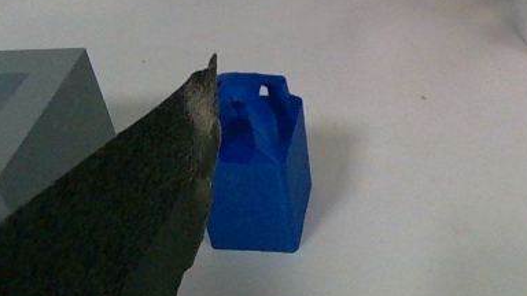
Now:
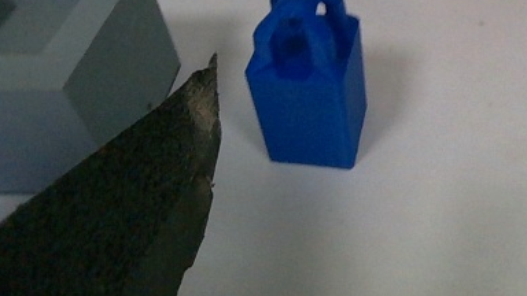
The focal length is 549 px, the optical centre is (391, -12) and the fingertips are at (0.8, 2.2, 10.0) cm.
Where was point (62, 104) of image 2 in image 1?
out of view
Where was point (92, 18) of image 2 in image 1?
[30, 108]
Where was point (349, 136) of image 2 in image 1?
[293, 217]
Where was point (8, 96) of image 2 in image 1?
out of view
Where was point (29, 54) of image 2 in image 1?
out of view
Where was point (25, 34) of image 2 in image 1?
out of view
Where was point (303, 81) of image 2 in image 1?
[245, 164]
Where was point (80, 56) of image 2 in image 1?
[15, 149]
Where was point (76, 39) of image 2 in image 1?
[11, 130]
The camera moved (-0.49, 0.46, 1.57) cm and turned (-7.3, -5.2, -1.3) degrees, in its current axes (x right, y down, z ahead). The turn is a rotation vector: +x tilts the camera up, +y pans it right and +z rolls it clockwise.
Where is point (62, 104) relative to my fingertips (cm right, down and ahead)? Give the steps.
Same point in image 1: out of view, so can't triangulate
Depth ≈ 23.0 cm
Right of the camera ≈ -14.0 cm
Down from the camera ≈ 4.9 cm
Offset = (right, down, depth) - fingertips = (-14.0, 4.9, 23.0) - (0.8, 2.2, 10.0) = (-14.8, 2.7, 13.0) cm
Between the fingers? no
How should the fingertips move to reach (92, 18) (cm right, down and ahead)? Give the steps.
Same point in image 1: (30, 108)
Lens distortion: small
Corrected for the turn = (30, 108) rotated by (7.3, 5.2, 1.3) degrees = (101, 25)
Disparity in x = 101 - 92 = 9 px, too small to triangulate
Depth ≈ 25.5 cm
Right of the camera = (x - centre x) · depth / focal length = (92 - 391) · 25.5 / 549 = -13.9 cm
Down from the camera = (y - centre y) · depth / focal length = (18 - (-12)) · 25.5 / 549 = 1.4 cm
Offset = (right, down, depth) - fingertips = (-13.9, 1.4, 25.5) - (0.8, 2.2, 10.0) = (-14.7, -0.8, 15.5) cm
Between the fingers? no
